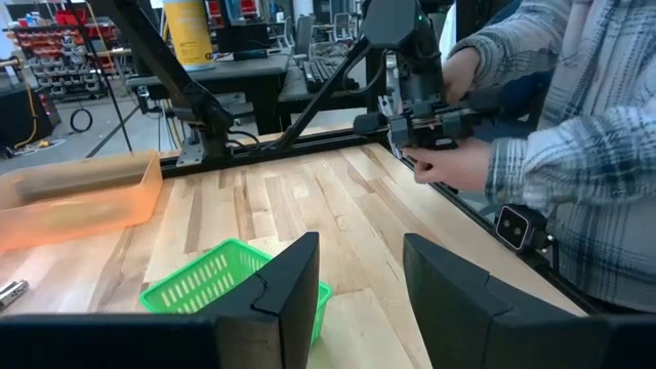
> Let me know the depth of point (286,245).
45.9 centimetres
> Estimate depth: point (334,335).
32.7 centimetres
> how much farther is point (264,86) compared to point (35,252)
52.1 centimetres
